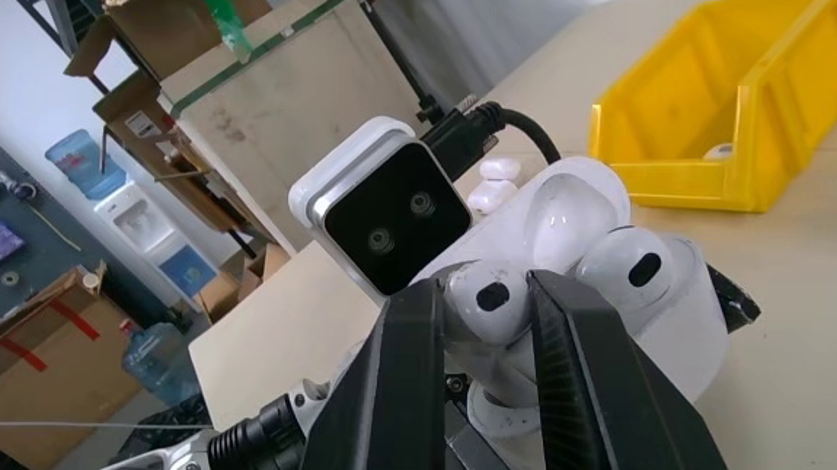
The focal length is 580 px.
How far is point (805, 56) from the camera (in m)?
0.333
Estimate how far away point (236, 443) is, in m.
0.251
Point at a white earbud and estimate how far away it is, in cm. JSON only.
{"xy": [628, 267], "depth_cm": 12.2}
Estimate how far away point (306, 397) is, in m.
0.262
